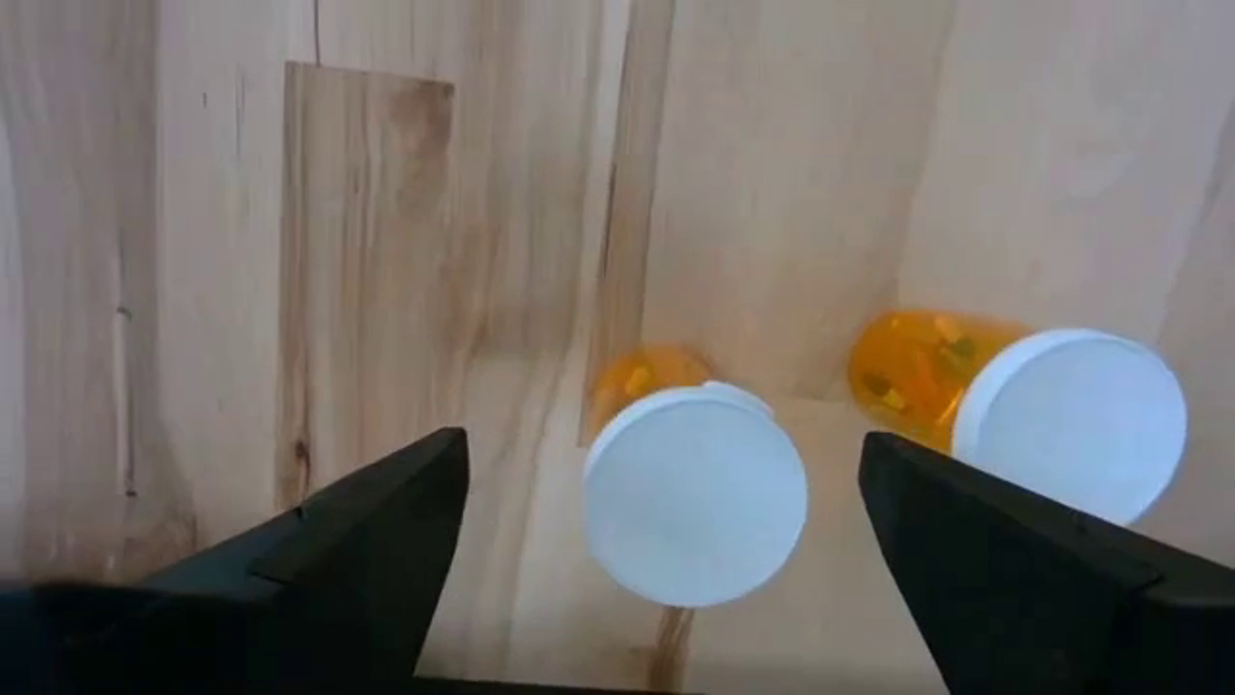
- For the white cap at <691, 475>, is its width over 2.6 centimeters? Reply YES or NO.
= YES
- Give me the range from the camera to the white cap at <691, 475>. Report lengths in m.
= 0.117
